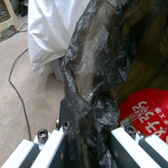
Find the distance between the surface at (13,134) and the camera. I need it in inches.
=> Approximately 24.1 inches.
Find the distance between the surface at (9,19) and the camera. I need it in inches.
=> Approximately 61.8 inches.
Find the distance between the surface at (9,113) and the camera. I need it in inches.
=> Approximately 27.7 inches.
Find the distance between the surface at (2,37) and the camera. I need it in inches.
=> Approximately 60.6 inches.
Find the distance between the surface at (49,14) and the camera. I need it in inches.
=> Approximately 22.2 inches.
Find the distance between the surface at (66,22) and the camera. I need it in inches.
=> Approximately 21.9 inches.
